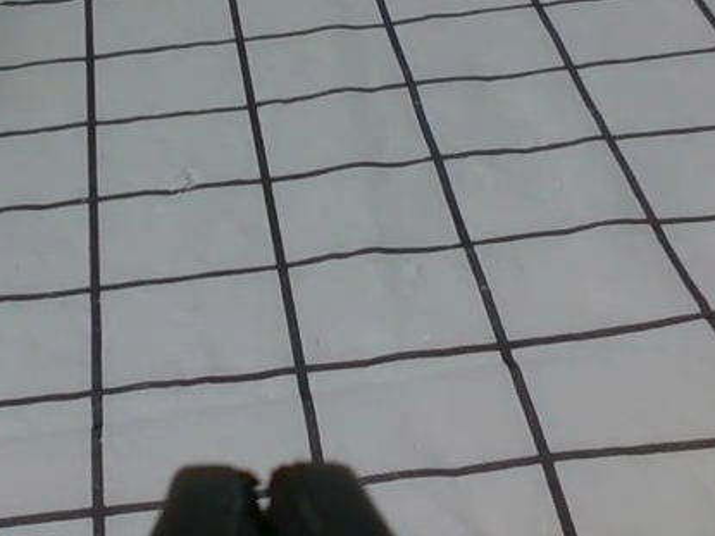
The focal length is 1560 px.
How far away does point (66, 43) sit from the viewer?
1.637 ft

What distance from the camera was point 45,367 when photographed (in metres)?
0.370

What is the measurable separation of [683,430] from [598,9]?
7.52 inches

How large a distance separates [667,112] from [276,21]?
13.0 centimetres

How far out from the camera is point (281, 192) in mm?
425

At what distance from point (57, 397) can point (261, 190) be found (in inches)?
3.66

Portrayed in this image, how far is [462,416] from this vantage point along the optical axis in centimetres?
35.3

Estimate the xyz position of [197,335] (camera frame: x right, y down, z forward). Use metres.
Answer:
(-0.039, 0.016, 0.379)

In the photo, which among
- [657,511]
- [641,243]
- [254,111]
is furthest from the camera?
[254,111]

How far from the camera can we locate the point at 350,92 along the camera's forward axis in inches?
18.34

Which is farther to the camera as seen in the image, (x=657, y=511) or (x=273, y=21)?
(x=273, y=21)

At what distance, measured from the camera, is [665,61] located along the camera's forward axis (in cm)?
47.0

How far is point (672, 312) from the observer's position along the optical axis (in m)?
0.378

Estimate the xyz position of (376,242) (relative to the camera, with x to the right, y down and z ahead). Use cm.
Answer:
(0.5, -0.7, 40.6)

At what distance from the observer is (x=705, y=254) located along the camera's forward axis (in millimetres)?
396

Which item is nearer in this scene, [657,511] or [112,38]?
[657,511]

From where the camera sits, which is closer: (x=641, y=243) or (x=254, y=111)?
(x=641, y=243)

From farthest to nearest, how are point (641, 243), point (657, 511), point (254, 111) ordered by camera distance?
1. point (254, 111)
2. point (641, 243)
3. point (657, 511)

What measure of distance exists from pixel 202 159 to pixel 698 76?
0.482ft

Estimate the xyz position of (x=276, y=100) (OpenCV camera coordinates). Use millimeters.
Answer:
(-24, -50, 464)

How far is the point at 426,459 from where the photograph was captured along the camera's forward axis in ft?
1.123

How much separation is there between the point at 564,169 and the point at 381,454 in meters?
0.119

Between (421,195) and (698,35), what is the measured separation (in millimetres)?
118
